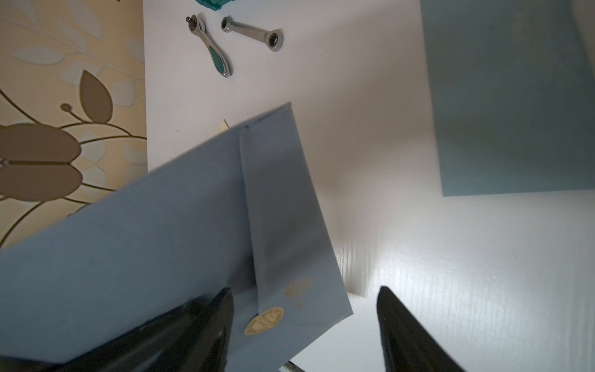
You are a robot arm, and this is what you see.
1. Tell me whether the jaws would still fall short of the gold sticker once pushed 4 cm along their axis. Return a boolean.
false
2. Right or left: which way to slide the gripper toward the blue-grey envelope?
left
3. Move the end effector until it points at the gold sticker — how far in each direction, sideways and vertical, in cm?
2.6 to the left / 4.9 down
4. Give me the depth of the blue-grey envelope. In cm, please. Number only.
6.7
5. In the gripper frame, how far must I translate up or down so I'm aligned with the blue-grey envelope, in cm?
4.2 up
